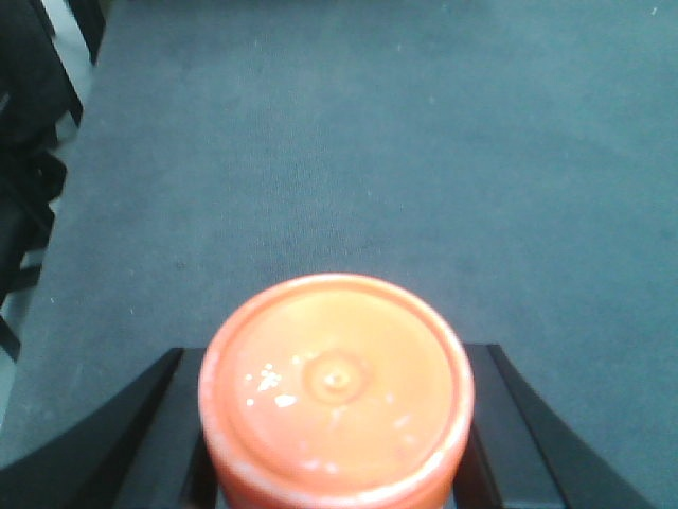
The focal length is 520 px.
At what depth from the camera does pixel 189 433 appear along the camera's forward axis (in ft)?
0.285

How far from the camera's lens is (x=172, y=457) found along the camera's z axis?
0.269ft

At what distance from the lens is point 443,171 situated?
0.579m

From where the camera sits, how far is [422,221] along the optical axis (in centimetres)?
53.3

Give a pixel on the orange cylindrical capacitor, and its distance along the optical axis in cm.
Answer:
(336, 387), 8.9 cm

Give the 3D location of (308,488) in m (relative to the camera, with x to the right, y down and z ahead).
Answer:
(-0.003, 0.037, 0.076)

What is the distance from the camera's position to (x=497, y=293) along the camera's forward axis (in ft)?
1.574

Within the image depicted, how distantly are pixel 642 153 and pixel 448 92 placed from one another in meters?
0.232

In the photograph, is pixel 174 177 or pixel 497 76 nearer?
pixel 174 177

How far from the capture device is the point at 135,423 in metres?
0.084

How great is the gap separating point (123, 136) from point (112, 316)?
24.4 cm

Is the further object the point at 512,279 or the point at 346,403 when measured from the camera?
the point at 512,279

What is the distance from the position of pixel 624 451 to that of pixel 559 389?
59mm

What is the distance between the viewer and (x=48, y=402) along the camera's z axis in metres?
0.418

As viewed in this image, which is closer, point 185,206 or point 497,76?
point 185,206

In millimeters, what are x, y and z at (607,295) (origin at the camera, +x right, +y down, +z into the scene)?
(255, 57, 479)

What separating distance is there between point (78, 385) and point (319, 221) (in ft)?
0.844

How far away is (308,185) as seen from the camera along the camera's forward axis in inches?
22.20
